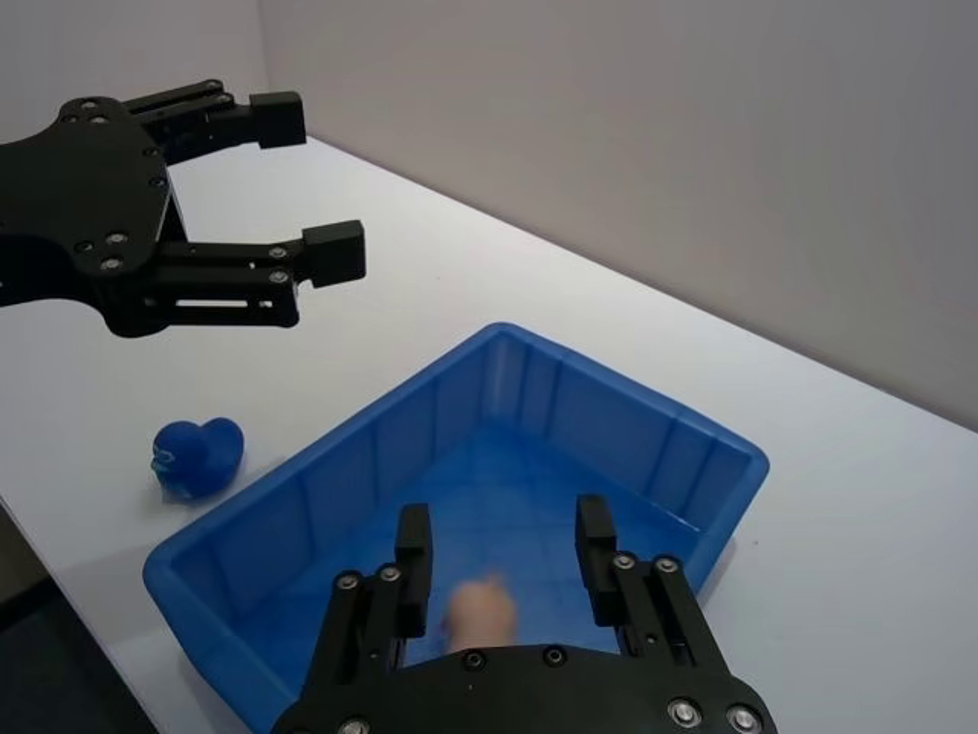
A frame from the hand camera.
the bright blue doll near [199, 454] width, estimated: 5cm.
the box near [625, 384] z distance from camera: 35cm.
